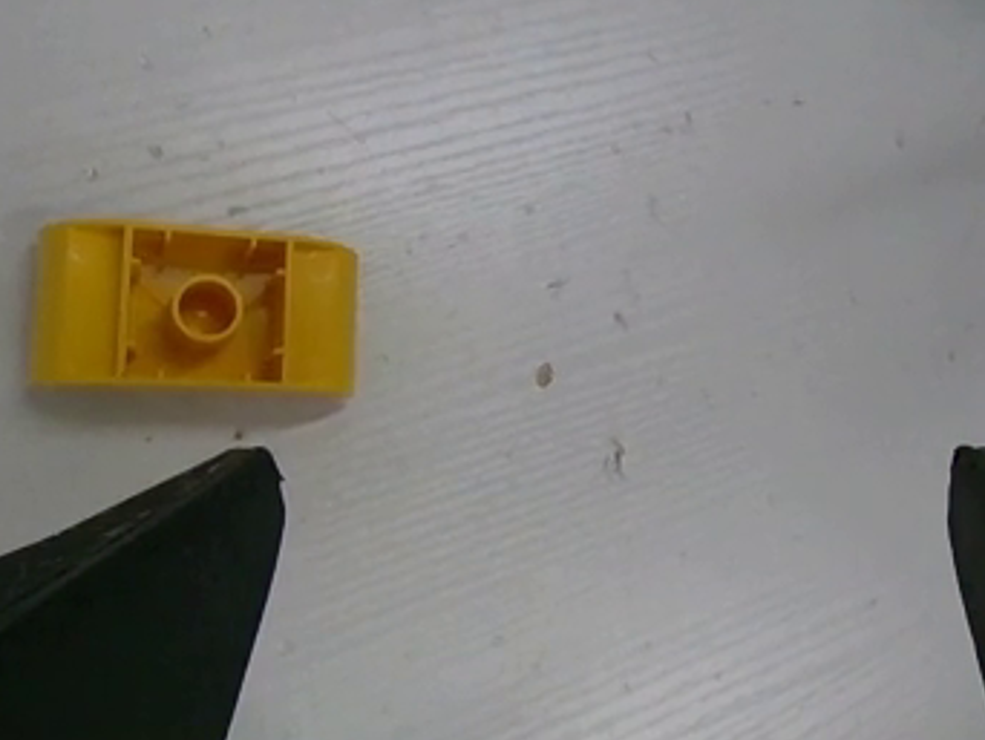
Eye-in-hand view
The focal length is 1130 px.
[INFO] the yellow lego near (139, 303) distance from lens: 220 mm.
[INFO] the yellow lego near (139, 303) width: 31 mm.
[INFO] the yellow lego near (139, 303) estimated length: 60 mm.
